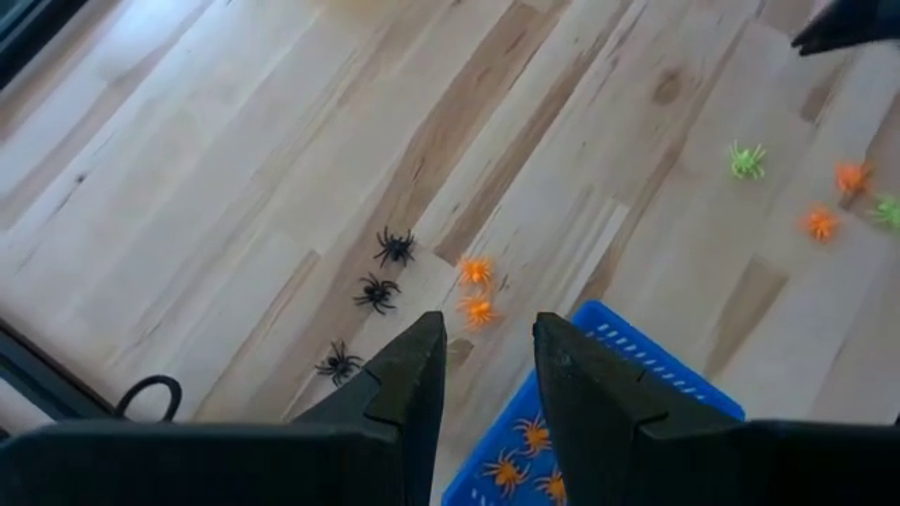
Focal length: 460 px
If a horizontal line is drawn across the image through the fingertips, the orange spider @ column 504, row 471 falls below it.
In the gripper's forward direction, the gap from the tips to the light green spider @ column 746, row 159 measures 26.5 centimeters.
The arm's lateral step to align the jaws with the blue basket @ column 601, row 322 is 8.0 centimeters to the right.
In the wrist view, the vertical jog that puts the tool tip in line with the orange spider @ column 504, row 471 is 18.5 centimeters down.
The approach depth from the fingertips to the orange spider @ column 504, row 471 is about 14.1 centimeters.
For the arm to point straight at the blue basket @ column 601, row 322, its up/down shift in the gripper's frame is 7.8 centimeters down.
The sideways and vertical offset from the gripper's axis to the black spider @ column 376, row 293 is 6.8 centimeters to the left and 8.6 centimeters down.
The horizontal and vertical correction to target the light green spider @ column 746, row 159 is 22.0 centimeters to the right and 0.6 centimeters up.
